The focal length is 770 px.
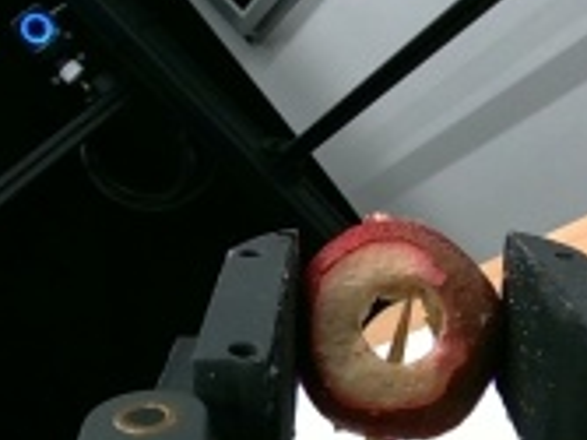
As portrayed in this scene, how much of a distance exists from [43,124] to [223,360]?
1.406 m

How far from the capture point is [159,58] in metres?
1.383

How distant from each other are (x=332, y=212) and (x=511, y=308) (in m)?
1.390

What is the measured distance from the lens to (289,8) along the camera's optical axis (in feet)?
5.142

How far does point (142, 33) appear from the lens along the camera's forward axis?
1.376 m

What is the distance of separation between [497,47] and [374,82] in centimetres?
31.8

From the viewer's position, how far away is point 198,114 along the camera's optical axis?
1403 millimetres

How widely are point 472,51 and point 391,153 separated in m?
0.295

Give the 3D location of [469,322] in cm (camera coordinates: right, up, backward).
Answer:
(2.4, -1.4, -10.3)

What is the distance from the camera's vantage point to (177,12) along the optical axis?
4.608ft

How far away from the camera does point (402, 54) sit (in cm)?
120.5

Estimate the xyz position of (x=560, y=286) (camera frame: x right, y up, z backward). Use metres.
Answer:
(0.031, -0.008, -0.086)

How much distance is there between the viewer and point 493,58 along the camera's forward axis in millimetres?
1447

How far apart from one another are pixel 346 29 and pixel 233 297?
1503mm

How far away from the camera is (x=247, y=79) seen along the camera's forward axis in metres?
1.440

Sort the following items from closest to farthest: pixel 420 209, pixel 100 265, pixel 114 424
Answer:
pixel 114 424 < pixel 100 265 < pixel 420 209

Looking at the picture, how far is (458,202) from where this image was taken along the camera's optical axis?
64.63 inches

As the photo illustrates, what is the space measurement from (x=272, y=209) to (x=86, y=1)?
486 mm

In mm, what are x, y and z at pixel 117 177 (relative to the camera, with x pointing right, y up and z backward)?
(-319, 76, -1434)

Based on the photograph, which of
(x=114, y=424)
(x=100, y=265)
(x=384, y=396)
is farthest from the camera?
(x=100, y=265)

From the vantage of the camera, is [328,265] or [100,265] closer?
[328,265]

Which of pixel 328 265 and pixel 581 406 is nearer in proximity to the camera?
pixel 581 406
